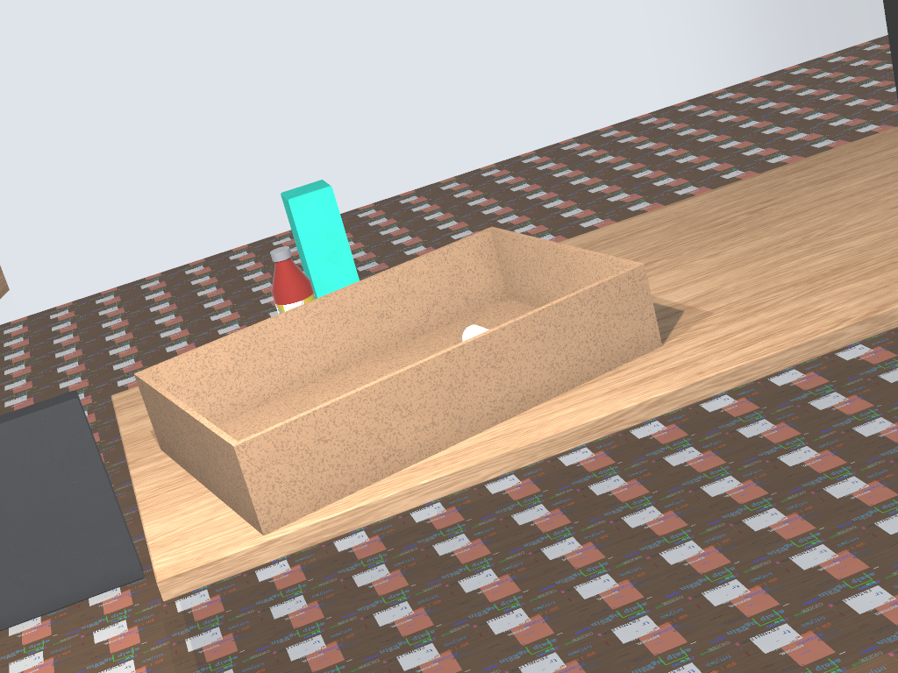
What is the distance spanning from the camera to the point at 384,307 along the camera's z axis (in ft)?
7.09

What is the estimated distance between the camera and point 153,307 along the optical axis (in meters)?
5.90

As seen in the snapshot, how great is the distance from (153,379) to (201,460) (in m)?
0.22

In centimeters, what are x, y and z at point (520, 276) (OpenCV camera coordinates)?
(10.9, -9.2, 219.5)

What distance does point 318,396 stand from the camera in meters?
2.07

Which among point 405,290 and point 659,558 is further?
point 659,558

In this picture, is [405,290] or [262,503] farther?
[405,290]

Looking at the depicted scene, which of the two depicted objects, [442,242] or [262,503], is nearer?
[262,503]

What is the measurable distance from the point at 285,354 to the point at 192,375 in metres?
0.14

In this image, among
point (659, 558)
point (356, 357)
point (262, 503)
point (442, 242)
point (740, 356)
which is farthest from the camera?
point (442, 242)

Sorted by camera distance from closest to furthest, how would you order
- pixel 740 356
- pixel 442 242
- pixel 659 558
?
1. pixel 740 356
2. pixel 659 558
3. pixel 442 242

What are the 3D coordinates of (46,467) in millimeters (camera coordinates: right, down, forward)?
(-968, 315, 3448)

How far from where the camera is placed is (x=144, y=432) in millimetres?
2124

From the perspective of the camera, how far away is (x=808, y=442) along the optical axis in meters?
3.38

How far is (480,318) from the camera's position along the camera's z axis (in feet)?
7.24

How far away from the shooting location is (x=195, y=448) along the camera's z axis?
183.7 cm

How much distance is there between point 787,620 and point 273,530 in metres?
1.38

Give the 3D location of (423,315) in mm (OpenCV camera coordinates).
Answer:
(-40, -33, 2195)

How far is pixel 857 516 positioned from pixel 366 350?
4.447 feet

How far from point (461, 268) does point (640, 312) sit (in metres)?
0.40

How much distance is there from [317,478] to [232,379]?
39.5cm

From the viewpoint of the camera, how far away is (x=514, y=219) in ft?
18.89

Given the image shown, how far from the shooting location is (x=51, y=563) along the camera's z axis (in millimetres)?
3515
